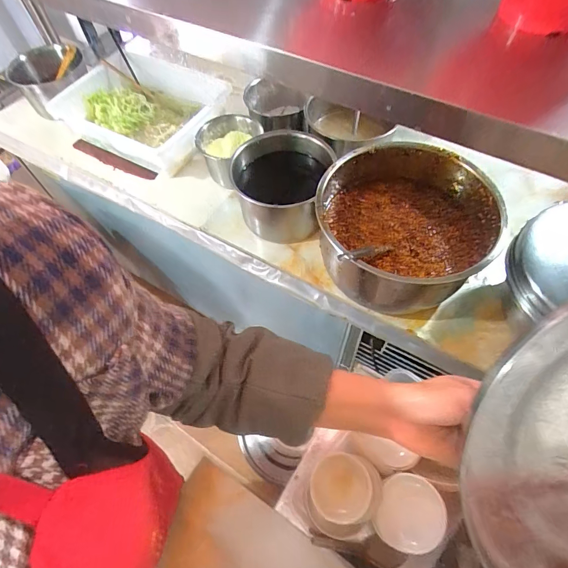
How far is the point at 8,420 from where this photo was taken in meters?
0.184

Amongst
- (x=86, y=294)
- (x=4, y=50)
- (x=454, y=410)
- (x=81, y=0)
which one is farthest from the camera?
(x=4, y=50)

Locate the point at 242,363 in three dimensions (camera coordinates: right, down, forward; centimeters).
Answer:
(-4.2, 8.1, 36.9)

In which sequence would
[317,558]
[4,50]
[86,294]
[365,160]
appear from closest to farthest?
[86,294]
[317,558]
[365,160]
[4,50]

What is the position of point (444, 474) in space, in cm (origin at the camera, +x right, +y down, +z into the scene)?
(23.3, 27.7, 53.2)

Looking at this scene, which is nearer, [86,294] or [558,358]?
[86,294]

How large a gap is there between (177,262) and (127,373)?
0.881 metres

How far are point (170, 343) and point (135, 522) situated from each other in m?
0.134

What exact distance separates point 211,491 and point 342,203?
1.786 ft

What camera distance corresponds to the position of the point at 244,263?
74.8 cm

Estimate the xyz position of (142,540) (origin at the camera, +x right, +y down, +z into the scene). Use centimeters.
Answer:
(-11.2, 20.2, 28.5)

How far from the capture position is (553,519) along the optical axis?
29.0 centimetres

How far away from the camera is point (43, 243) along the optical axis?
0.210 metres

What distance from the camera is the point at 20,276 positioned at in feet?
0.627

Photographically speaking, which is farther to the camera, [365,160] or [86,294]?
[365,160]

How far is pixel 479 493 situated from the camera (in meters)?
0.287

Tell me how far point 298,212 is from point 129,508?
52.0cm

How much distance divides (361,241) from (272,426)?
1.231 feet

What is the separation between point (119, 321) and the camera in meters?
0.232

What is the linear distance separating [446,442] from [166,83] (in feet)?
3.540

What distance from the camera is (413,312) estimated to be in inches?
25.05

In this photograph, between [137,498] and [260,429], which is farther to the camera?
[260,429]

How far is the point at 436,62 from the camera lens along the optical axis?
517 millimetres
